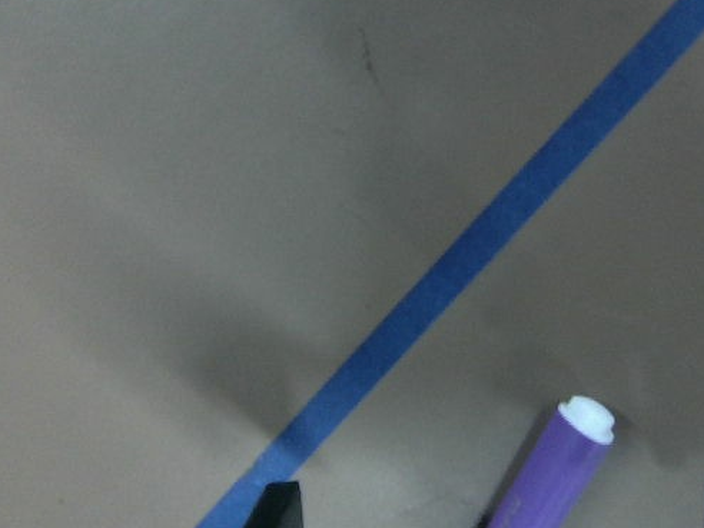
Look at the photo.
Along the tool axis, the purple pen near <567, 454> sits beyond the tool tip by 5mm.
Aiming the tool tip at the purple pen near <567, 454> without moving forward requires 17mm to the right and 8mm up.
